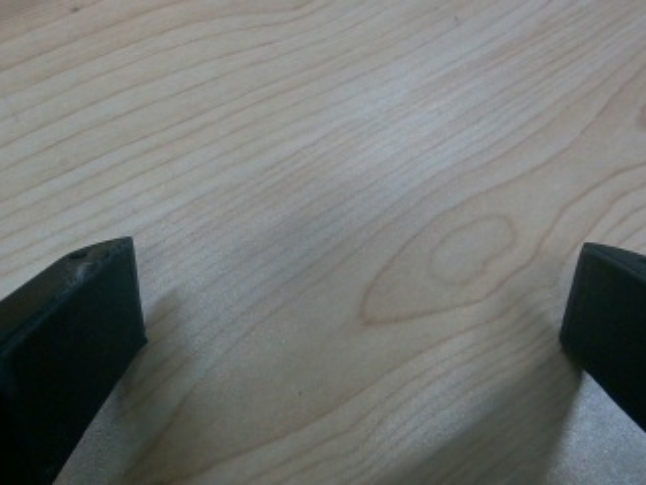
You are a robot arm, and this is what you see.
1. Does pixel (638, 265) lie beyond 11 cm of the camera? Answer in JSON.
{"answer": false}
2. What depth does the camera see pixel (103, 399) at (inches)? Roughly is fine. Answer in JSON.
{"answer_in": 3}
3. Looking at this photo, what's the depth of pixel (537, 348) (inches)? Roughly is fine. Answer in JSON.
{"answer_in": 4}
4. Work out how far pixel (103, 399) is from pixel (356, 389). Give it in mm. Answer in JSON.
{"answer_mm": 48}
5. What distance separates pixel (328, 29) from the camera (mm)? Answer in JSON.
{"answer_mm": 138}
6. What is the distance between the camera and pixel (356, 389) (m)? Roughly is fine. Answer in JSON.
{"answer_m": 0.09}
